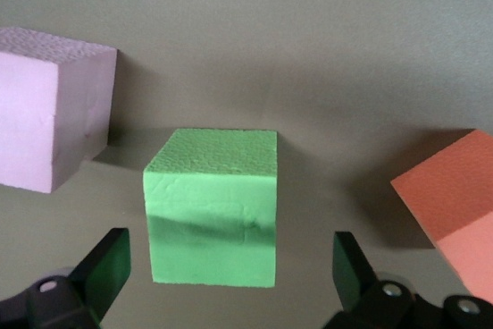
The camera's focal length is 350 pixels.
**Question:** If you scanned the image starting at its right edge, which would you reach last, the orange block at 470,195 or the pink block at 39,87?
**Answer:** the pink block

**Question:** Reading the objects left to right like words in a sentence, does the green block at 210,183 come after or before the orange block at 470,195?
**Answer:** before

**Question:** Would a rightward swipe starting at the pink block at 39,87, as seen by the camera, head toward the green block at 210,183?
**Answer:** yes

